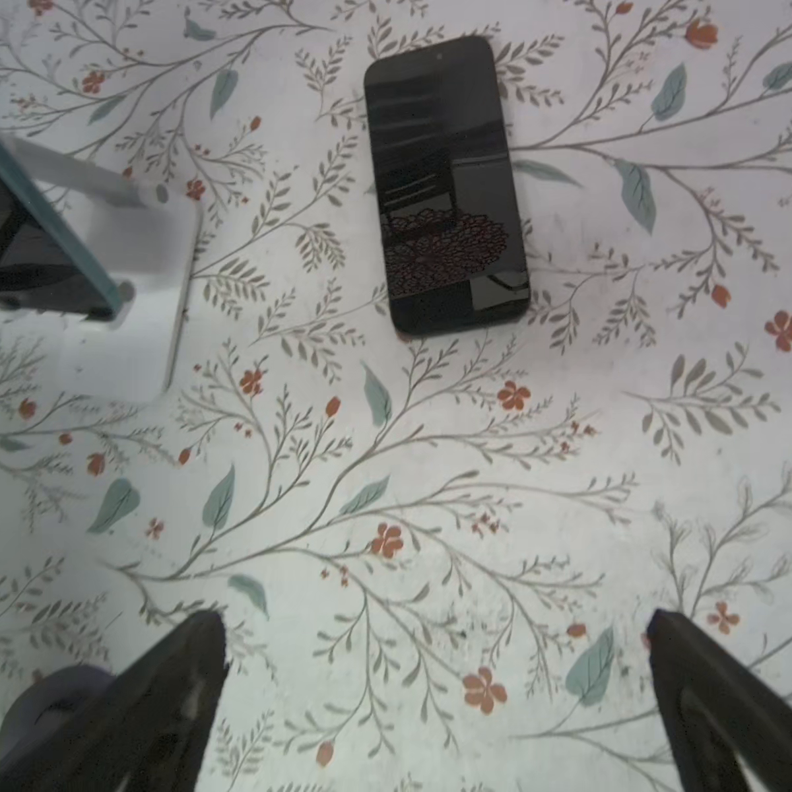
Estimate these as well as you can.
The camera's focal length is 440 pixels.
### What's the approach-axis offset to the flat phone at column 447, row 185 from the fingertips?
Approximately 18.7 cm.

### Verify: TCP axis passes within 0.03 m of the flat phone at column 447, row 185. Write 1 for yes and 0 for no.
0

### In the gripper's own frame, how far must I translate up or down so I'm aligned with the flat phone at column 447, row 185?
Up: 7.0 cm.

